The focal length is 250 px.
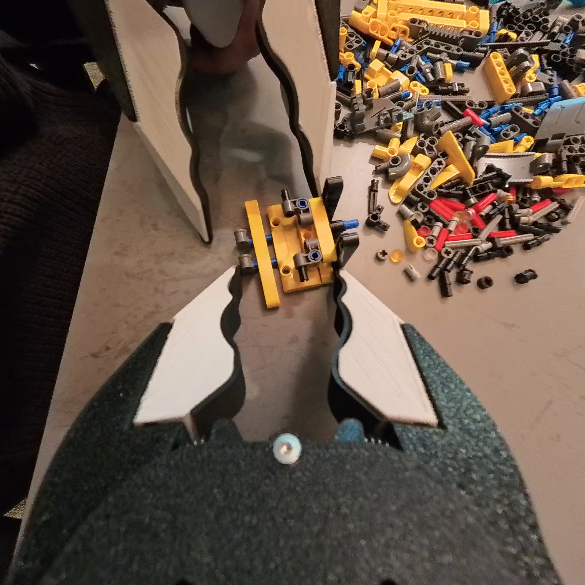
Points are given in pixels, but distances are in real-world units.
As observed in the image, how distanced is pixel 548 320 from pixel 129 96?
0.257 metres

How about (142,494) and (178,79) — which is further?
(178,79)

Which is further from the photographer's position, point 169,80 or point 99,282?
point 99,282

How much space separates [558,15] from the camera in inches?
8.20

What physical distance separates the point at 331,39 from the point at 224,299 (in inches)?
4.99

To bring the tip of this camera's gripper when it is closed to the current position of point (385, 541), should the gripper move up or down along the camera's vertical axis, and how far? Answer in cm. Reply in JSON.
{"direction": "down", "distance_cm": 5.5}

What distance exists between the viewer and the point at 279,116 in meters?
0.182

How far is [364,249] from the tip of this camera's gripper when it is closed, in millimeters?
50

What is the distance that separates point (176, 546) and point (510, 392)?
0.586 ft

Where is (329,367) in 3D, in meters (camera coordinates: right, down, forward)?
(0.022, 0.044, 0.144)

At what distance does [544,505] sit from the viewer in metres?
0.130

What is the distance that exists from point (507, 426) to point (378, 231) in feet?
0.444

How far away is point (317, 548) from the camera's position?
0.040m

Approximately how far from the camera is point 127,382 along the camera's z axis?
0.229ft

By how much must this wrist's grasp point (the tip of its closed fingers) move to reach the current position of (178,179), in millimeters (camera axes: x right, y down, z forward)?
(-59, -44, -25)

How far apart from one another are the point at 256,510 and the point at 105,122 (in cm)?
26.8

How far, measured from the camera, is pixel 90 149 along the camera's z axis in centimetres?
17.9

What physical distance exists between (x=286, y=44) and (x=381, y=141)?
0.318ft

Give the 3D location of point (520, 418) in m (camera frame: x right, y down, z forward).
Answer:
(0.130, 0.072, 0.140)

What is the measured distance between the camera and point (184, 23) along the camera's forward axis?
0.196 metres

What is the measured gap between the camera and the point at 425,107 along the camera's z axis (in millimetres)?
172

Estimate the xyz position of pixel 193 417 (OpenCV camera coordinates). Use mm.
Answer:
(-25, 32, 62)

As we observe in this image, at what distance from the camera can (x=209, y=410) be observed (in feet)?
0.211

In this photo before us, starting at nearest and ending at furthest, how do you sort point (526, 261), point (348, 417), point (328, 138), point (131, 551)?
point (131, 551)
point (348, 417)
point (328, 138)
point (526, 261)

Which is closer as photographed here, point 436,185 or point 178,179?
point 178,179

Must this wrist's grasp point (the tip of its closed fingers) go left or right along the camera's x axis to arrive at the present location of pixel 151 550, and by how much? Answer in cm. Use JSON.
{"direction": "left", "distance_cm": 2.3}

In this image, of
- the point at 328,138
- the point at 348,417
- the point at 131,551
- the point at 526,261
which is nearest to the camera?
the point at 131,551
